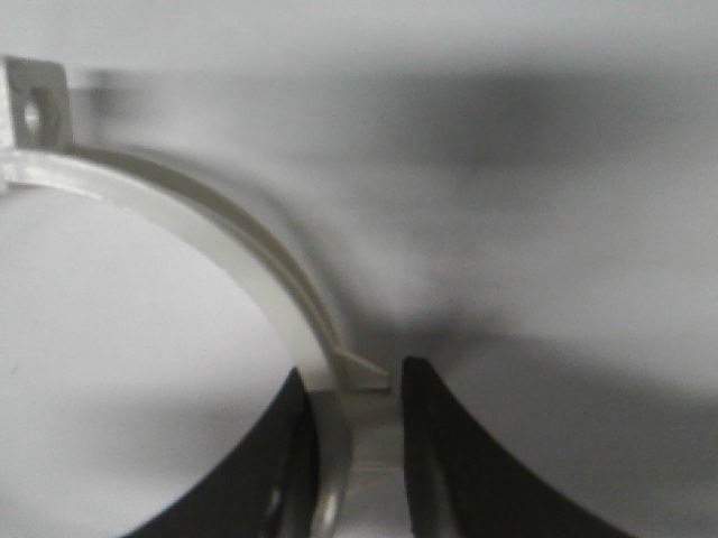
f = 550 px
> Need depth of the surface at (x=71, y=466) from the camera.
roughly 13.9 cm
> Need depth of the surface at (x=217, y=49) from the camera.
roughly 11.9 cm
> Need depth of the surface at (x=438, y=239) from the camera.
roughly 12.4 cm
> Need depth of the surface at (x=30, y=314) from the camera.
roughly 13.3 cm
> Need depth of the surface at (x=86, y=480) from the camera.
roughly 14.0 cm
> Need depth of the surface at (x=180, y=463) from the camera.
roughly 13.8 cm
> What depth does the camera see the surface at (x=386, y=110) at?
roughly 12.0 cm
